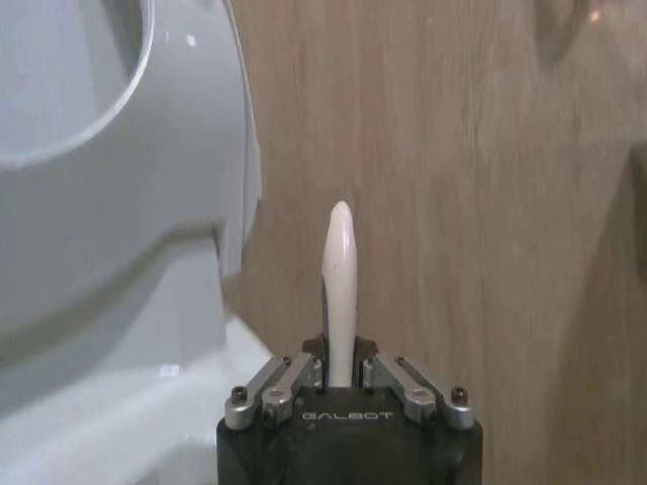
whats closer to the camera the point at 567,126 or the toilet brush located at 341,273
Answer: toilet brush located at 341,273
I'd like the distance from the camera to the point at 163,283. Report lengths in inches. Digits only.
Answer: 10.6
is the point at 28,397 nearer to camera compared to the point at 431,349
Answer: Yes.
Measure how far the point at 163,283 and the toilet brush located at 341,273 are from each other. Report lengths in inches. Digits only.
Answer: 6.3
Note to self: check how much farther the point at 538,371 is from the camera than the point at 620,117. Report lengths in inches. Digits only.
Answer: 2.5
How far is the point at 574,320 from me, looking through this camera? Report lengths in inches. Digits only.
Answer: 16.2
